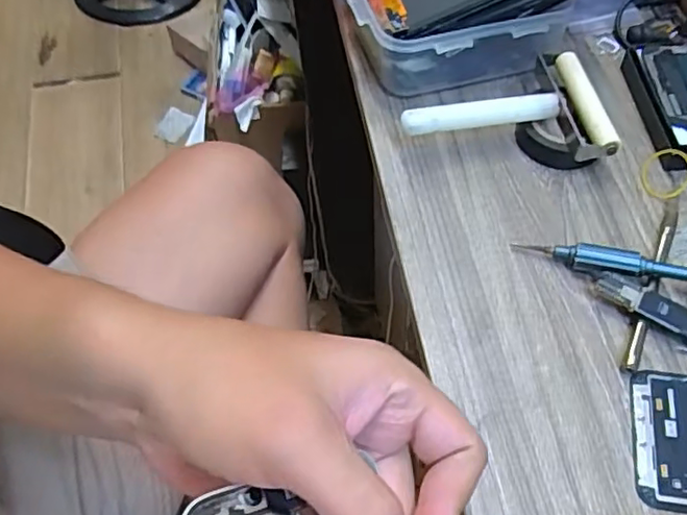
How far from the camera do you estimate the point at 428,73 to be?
412mm

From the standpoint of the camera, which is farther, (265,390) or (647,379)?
(647,379)

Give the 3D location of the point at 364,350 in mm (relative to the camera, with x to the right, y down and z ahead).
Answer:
(9, 36, 248)

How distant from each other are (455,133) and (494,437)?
0.19 metres

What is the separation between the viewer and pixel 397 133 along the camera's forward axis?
409mm

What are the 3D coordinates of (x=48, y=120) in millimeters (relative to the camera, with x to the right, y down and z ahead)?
(-654, -309, 1549)

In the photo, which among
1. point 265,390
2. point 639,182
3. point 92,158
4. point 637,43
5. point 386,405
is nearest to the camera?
point 265,390

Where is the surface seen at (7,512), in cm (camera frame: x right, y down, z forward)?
(-19.9, 15.4, 41.6)

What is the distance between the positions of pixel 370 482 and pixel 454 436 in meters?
0.05

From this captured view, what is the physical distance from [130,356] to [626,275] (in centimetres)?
24.7

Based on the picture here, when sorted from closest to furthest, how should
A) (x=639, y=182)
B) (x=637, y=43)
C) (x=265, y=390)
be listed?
(x=265, y=390) < (x=639, y=182) < (x=637, y=43)

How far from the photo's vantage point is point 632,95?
16.49 inches

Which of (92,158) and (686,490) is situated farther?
(92,158)

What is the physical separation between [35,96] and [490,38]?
140.1 centimetres

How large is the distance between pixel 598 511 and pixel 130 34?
5.502 ft

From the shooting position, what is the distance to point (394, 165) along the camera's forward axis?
0.40m

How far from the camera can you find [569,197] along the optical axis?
37.5 cm

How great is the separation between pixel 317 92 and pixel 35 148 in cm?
90.2

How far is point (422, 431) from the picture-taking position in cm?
24.2

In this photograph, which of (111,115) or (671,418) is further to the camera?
(111,115)

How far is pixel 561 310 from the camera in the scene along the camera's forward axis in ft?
1.10

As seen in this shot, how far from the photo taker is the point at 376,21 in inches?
15.77

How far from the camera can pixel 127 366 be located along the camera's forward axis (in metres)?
0.24
